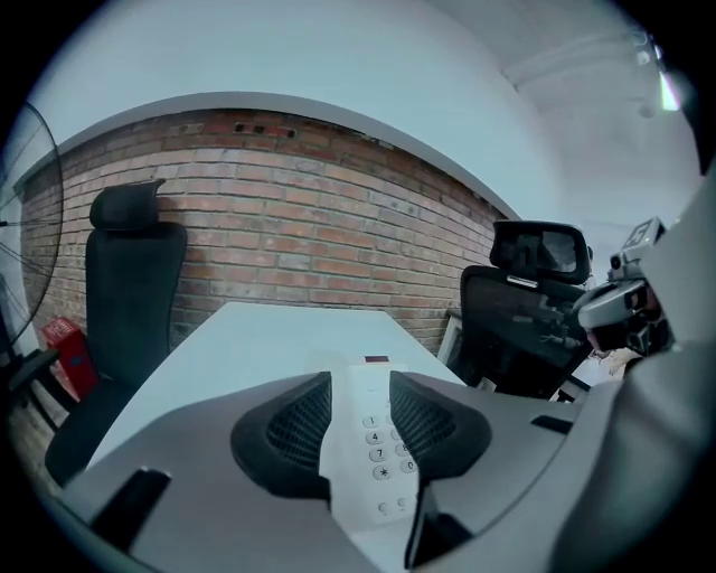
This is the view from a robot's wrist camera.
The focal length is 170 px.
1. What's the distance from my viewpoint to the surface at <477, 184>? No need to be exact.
654 mm
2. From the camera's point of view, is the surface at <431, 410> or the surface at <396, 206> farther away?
the surface at <396, 206>
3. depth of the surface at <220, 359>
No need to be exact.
259 mm
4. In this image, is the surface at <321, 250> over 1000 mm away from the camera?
no
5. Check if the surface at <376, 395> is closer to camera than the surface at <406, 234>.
yes
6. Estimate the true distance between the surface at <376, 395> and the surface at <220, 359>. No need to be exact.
298 mm
